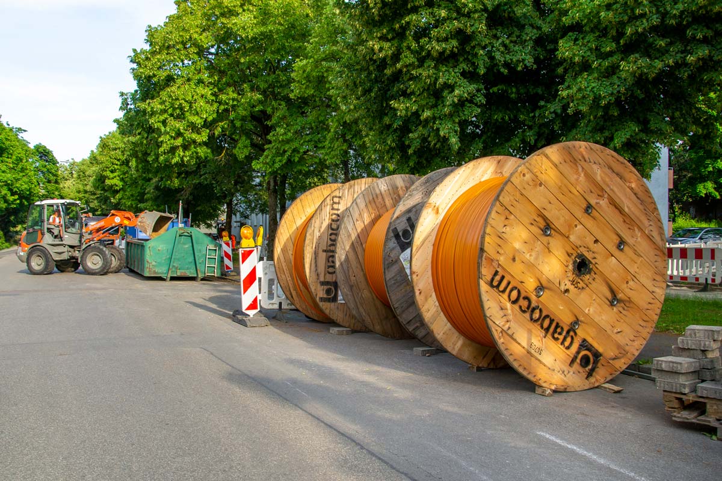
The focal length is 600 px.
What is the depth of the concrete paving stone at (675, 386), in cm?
499.2
